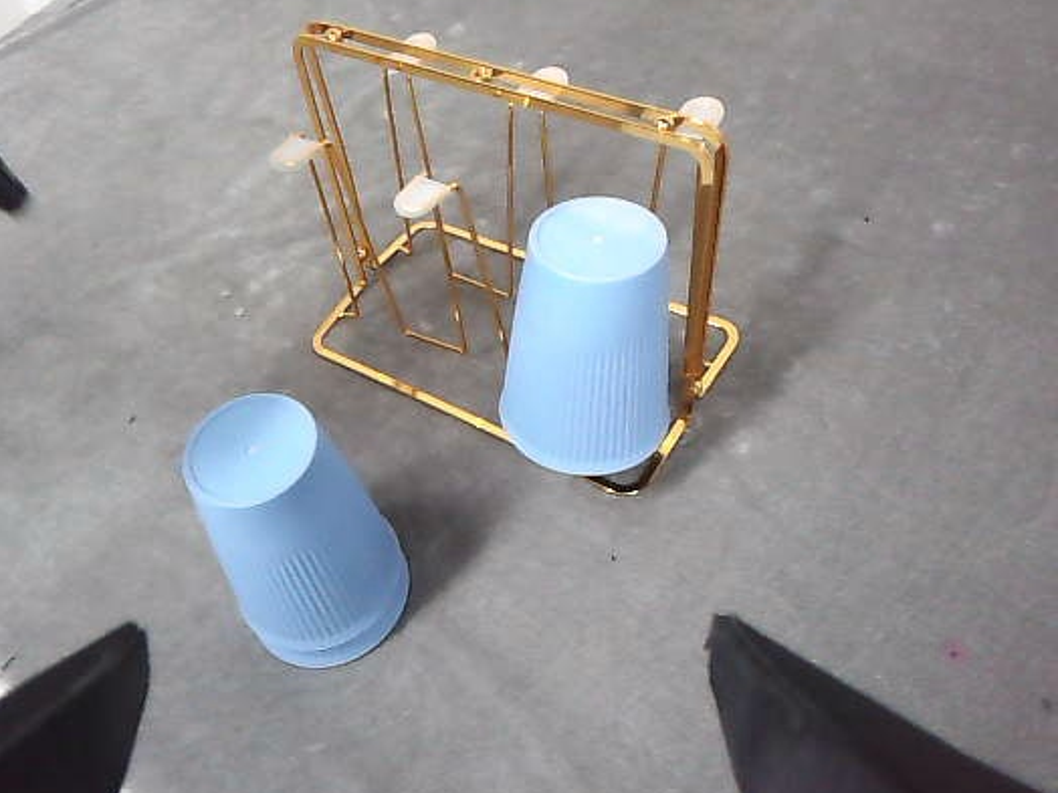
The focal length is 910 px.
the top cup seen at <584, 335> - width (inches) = 2.7
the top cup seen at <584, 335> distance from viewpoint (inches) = 14.8
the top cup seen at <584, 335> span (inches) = 5.0
